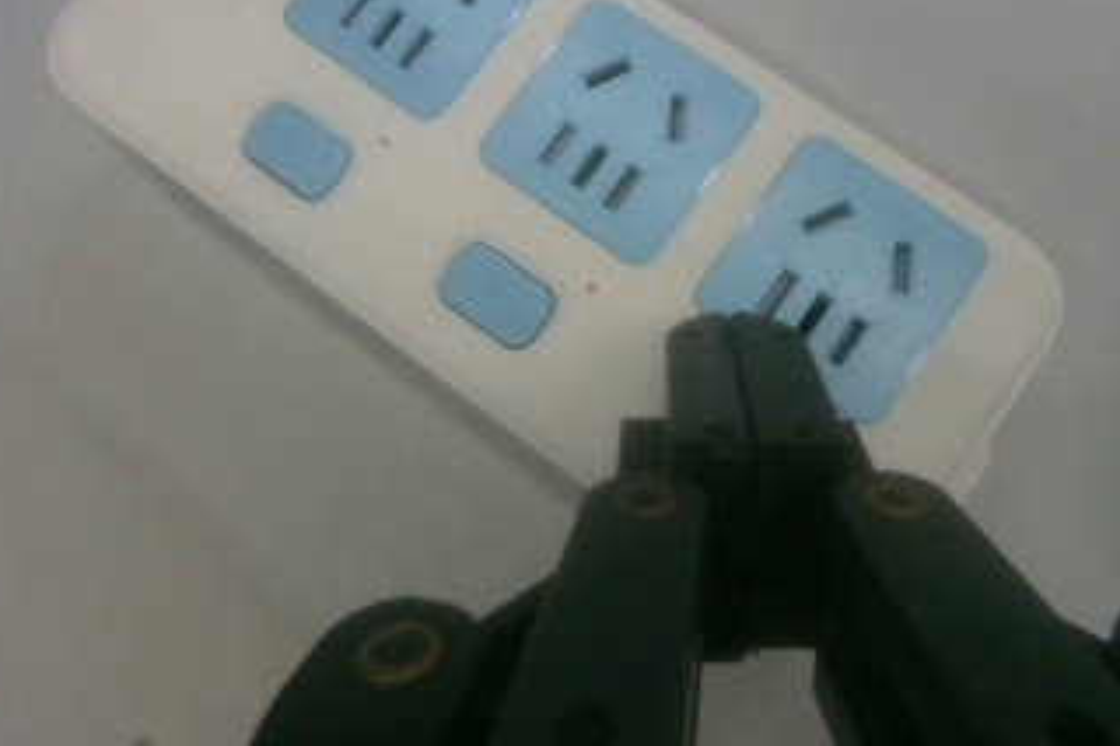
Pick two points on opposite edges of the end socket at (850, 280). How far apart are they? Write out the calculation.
Actual size ~ 3.4 cm
Edge pixels: (754, 212), (936, 342)
Size in the image = sqrt((936 - 754)**2 + (342 - 212)**2) = 224 px
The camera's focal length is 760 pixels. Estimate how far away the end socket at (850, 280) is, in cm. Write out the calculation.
Distance = focal length * actual size / size in the image = 760 * 3.4 / 224 = 11.5 cm
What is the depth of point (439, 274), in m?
0.120
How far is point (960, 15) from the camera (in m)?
0.153
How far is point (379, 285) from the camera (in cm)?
12.1
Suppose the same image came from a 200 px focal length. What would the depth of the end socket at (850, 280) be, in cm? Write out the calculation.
Distance = focal length * actual size / size in the image = 200 * 3.4 / 224 = 3.0 cm
